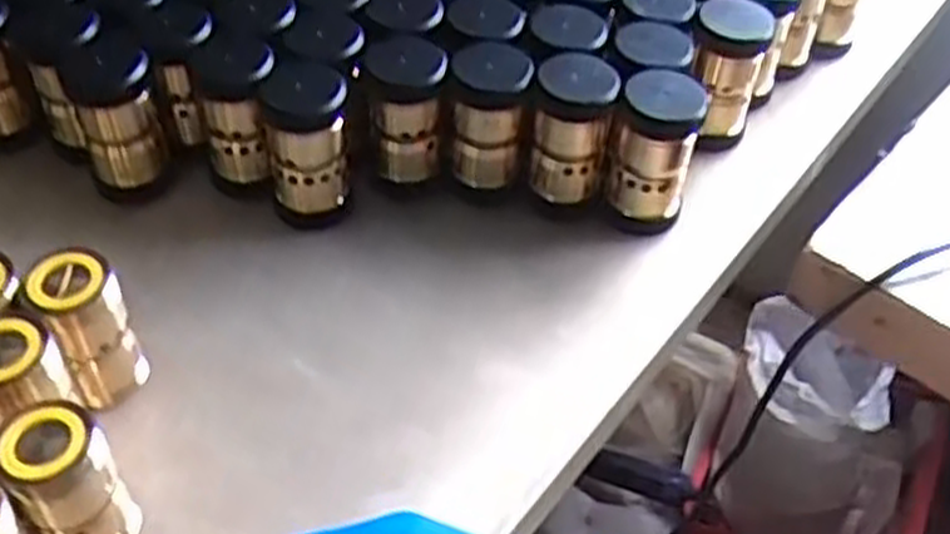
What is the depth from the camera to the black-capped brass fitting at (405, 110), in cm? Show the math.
Edge pixels: (405, 35), (405, 185)
Physical size parallel to the image plane ≈ 8.3 cm
Size in pixels = 185 - 35 = 150 px
Focal length ≈ 990 px
Depth = focal length × physical size / size in pixels = 990 × 8.3 / 150 = 54.8 cm
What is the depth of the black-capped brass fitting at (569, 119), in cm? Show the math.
Edge pixels: (580, 53), (569, 205)
Physical size parallel to the image plane ≈ 8.2 cm
Size in pixels = √((580 - 569)² + (205 - 53)²) = 152 px
Depth = focal length × physical size / size in pixels = 990 × 8.2 / 152 = 53.4 cm
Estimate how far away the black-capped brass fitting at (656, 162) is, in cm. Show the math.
Edge pixels: (672, 70), (629, 230)
Physical size parallel to the image plane ≈ 8.8 cm
Size in pixels = √((672 - 629)² + (230 - 70)²) = 166 px
Depth = focal length × physical size / size in pixels = 990 × 8.8 / 166 = 52.5 cm
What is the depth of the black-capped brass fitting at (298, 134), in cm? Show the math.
Edge pixels: (303, 60), (306, 228)
Physical size parallel to the image plane ≈ 9.0 cm
Size in pixels = √((306 - 303)² + (228 - 60)²) = 168 px
Depth = focal length × physical size / size in pixels = 990 × 9.0 / 168 = 53.0 cm
